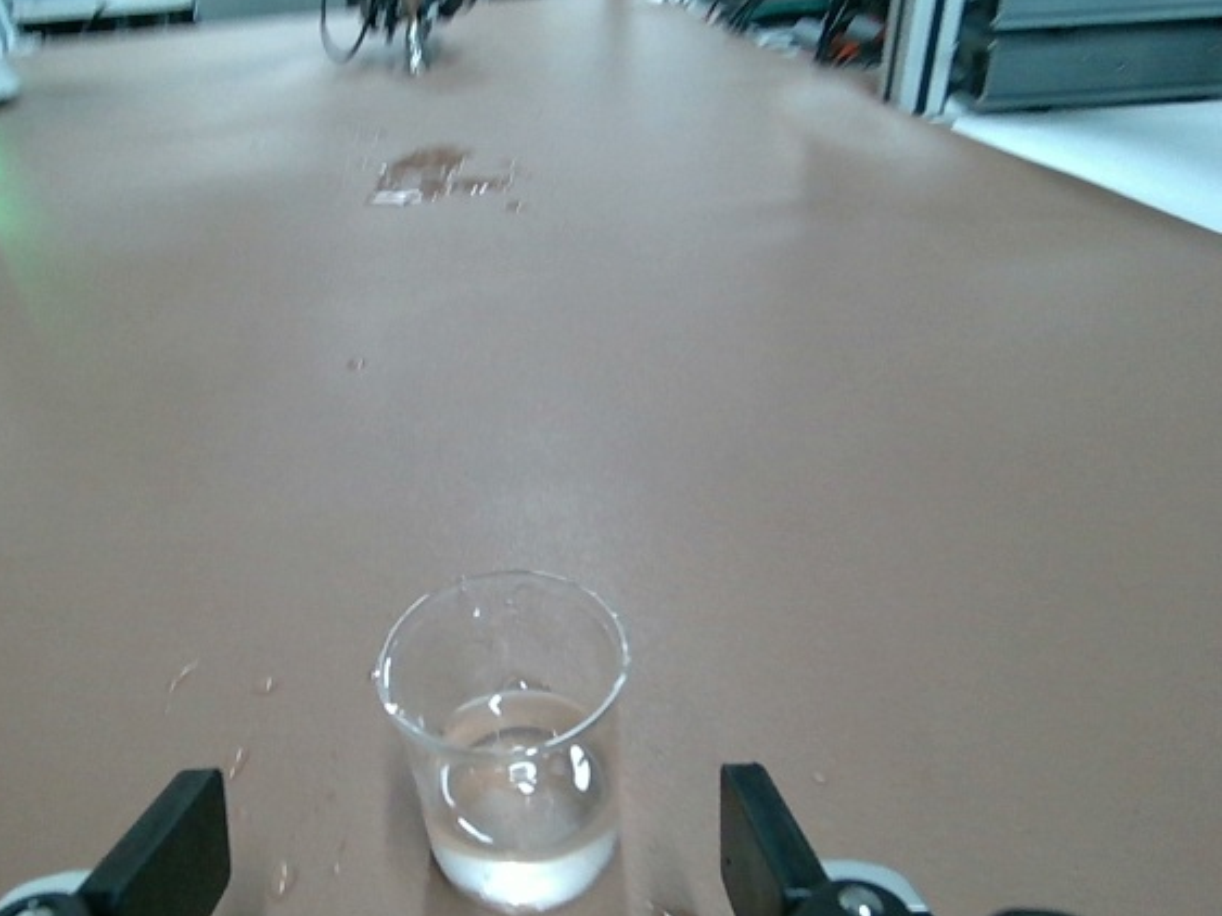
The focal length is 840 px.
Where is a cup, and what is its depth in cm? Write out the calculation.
Pixel: (500, 673)
Edge pixels: (471, 578), (580, 893)
Apparent size = sqrt((580 - 471)^2 + (893 - 578)^2) = 333 px
Actual size ≈ 7.6 cm
Depth = focal length * actual size / apparent size = 840 * 7.6 / 333 = 19.2 cm
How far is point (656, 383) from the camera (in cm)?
36.9
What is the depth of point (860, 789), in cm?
20.1
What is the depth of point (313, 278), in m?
0.496
